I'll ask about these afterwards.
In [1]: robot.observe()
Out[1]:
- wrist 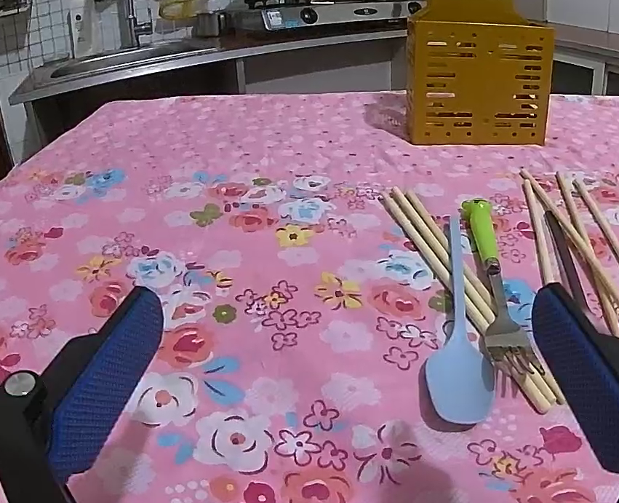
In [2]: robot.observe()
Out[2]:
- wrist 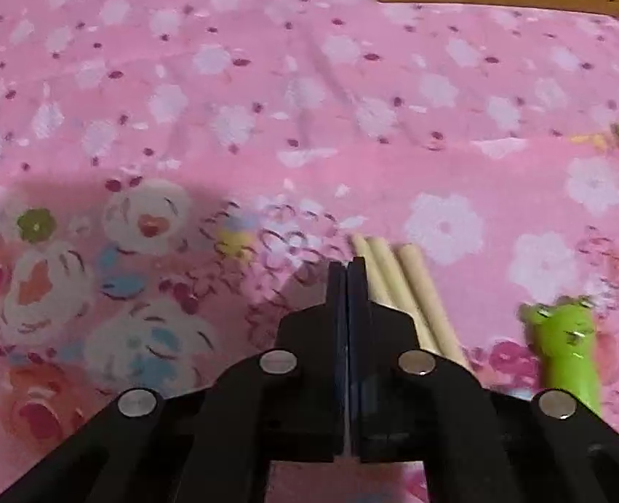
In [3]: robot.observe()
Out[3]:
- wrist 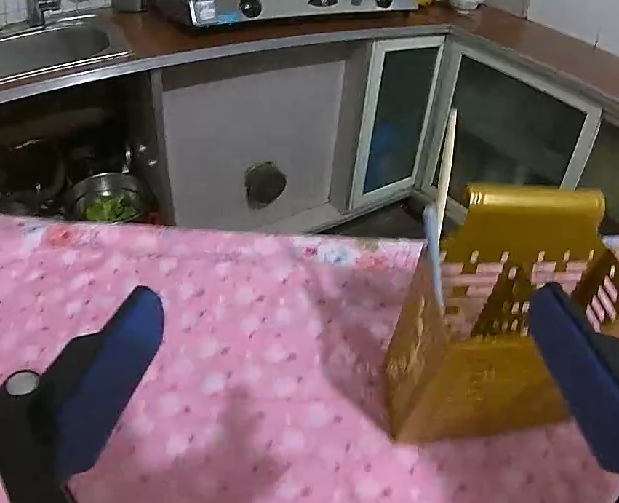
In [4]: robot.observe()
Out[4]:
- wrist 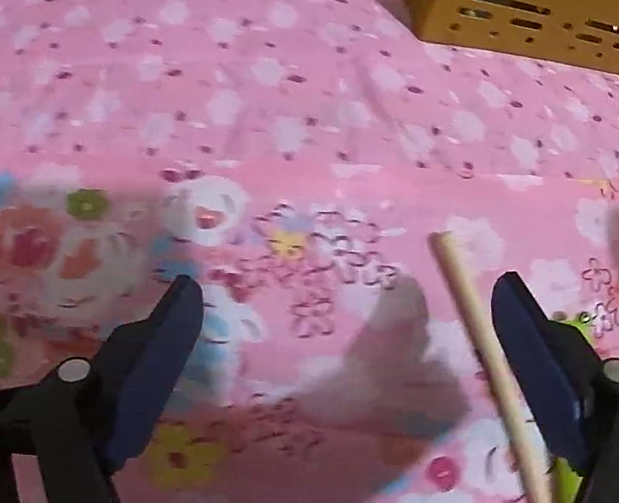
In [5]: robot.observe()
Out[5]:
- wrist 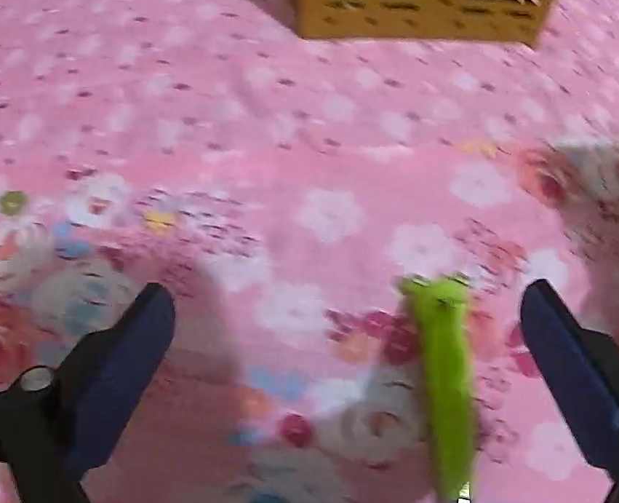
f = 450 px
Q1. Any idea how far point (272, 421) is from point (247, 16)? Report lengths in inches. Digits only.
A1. 8.1

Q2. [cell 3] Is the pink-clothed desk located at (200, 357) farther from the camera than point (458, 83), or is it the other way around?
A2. point (458, 83)

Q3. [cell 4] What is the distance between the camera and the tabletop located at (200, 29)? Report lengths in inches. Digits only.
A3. 7.2

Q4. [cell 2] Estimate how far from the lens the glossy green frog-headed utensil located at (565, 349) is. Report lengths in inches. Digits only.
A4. 4.7

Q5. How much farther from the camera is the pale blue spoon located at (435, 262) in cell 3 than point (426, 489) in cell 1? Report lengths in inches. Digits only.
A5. 3.7

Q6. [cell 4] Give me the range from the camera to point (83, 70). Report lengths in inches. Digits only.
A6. 6.6

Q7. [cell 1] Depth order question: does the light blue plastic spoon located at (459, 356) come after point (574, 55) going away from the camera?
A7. no

